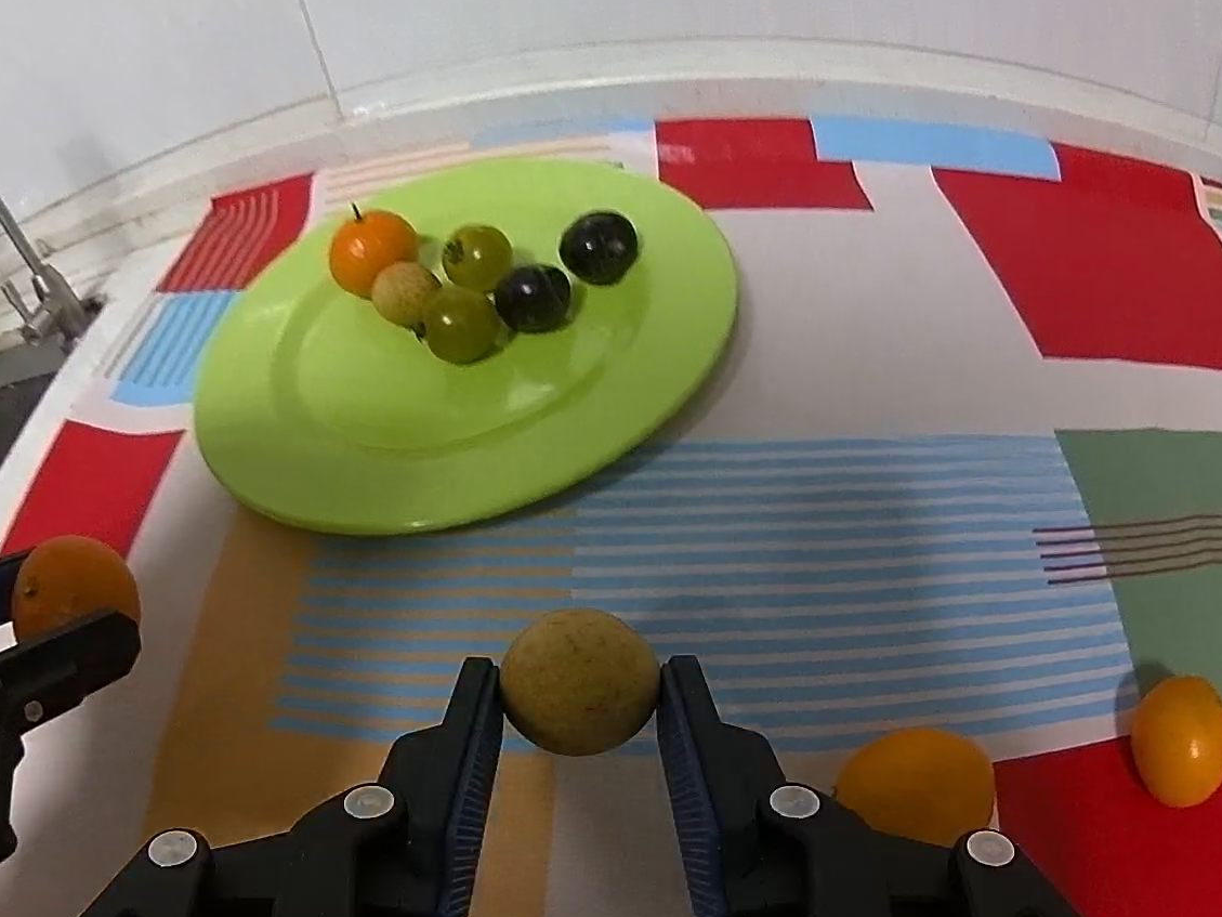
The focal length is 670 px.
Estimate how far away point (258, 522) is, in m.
0.215
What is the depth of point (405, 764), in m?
0.084
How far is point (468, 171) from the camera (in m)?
0.302
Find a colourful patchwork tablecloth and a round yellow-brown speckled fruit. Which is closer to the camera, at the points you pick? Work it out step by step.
Colourful patchwork tablecloth: pixel (1112, 273), depth ≈ 23.4 cm
Round yellow-brown speckled fruit: pixel (581, 679), depth ≈ 10.2 cm
Depths: 10.2 < 23.4
Closer: round yellow-brown speckled fruit
